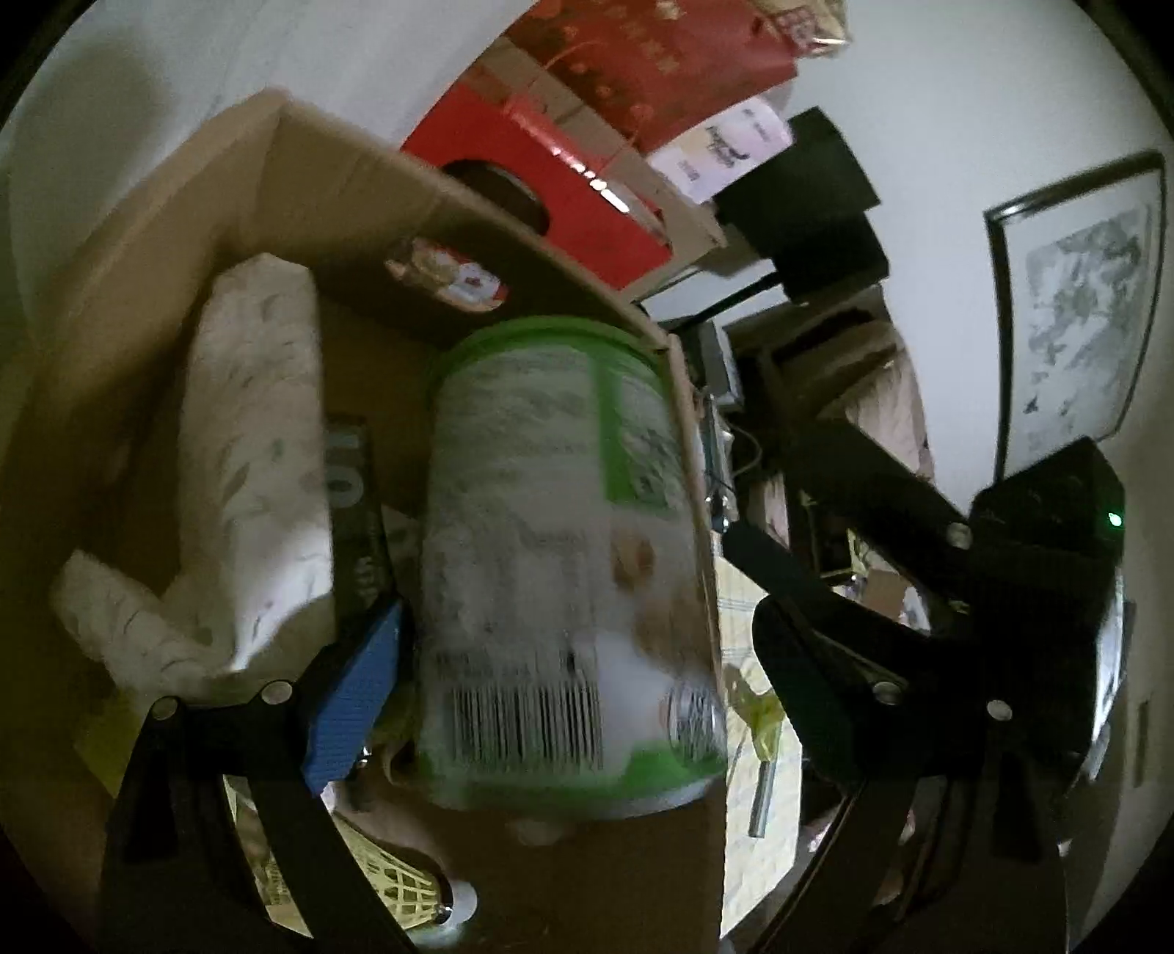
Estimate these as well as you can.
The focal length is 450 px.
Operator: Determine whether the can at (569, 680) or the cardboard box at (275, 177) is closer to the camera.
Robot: The can.
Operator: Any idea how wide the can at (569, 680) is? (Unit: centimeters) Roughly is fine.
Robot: About 7 centimeters.
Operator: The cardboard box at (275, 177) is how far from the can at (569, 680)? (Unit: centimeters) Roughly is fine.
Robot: About 20 centimeters.
